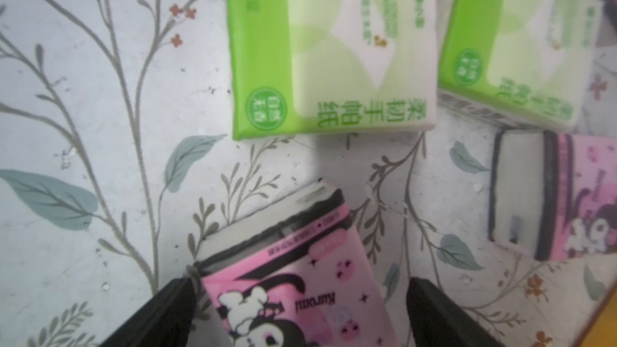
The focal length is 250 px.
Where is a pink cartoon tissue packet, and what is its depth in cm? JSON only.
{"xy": [291, 286], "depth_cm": 7.8}
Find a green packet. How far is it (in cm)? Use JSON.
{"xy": [333, 23], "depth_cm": 7.9}
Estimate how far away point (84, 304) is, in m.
0.092
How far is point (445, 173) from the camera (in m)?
0.126
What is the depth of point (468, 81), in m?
0.094
